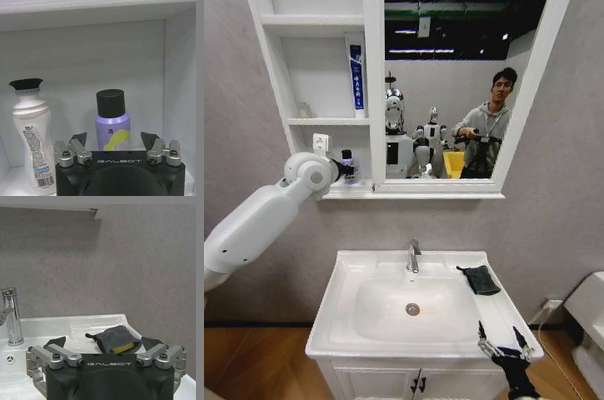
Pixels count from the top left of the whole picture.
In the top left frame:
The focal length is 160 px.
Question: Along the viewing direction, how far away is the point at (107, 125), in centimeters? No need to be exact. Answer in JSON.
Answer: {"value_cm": 18}

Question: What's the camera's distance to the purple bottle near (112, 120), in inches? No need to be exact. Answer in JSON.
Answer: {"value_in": 7}

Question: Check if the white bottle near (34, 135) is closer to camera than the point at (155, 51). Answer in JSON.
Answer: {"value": true}

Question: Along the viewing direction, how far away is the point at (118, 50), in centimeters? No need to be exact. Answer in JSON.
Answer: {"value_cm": 23}

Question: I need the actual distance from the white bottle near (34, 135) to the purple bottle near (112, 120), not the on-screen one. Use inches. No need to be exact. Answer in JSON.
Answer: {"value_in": 4}

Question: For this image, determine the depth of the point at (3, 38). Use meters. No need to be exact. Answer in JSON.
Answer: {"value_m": 0.22}

